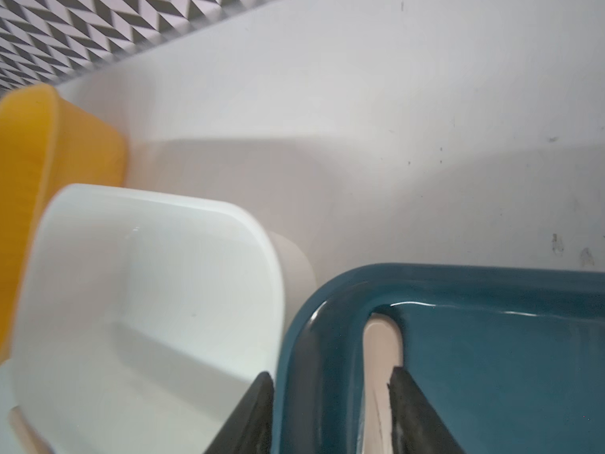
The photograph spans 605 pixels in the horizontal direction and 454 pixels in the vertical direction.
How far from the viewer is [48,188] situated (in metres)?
0.219

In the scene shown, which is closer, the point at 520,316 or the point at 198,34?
the point at 520,316

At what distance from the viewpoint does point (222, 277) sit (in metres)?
0.205

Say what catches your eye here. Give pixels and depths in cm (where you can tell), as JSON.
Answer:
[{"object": "yellow box", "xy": [16, 212], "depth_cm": 32.8}, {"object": "peach knife", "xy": [380, 349], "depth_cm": 14.0}, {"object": "blue storage box", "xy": [492, 284]}]

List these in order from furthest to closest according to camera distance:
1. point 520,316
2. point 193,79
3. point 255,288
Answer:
1. point 193,79
2. point 255,288
3. point 520,316

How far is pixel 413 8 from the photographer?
0.600 feet

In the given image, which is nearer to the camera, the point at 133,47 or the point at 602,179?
the point at 602,179

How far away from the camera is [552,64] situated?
0.478 feet

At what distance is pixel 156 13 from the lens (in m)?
0.294

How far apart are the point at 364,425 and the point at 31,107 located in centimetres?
43.3

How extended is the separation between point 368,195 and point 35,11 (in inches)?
17.98

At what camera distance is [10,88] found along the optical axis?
0.485 meters

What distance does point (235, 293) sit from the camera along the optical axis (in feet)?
0.646

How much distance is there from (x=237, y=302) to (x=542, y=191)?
7.65 inches

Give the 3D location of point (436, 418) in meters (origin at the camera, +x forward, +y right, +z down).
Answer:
(0.069, 0.035, 0.046)

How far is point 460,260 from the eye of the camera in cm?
14.8

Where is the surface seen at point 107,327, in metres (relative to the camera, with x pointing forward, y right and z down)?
(0.255, -0.186, 0.089)

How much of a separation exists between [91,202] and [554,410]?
30.7cm
